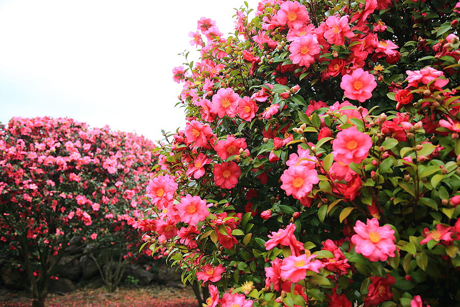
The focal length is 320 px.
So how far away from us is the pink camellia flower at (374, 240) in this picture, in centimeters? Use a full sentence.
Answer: From the look of it, the pink camellia flower at (374, 240) is 52.1 centimetres from the camera.
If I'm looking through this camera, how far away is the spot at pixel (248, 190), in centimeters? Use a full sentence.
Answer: In this image, the depth of the spot at pixel (248, 190) is roughly 73.1 centimetres.
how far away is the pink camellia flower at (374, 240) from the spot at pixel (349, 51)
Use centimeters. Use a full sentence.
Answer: distance from the spot at pixel (349, 51) to the pink camellia flower at (374, 240) is roughly 38.1 centimetres
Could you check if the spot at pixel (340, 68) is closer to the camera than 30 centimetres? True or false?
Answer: False
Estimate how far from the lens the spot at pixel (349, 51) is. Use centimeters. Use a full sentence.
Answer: The depth at the spot at pixel (349, 51) is 66.7 centimetres.
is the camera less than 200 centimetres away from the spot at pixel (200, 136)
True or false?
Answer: True
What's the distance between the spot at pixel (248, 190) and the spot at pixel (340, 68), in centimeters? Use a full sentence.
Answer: The distance of the spot at pixel (248, 190) from the spot at pixel (340, 68) is about 32.7 centimetres.
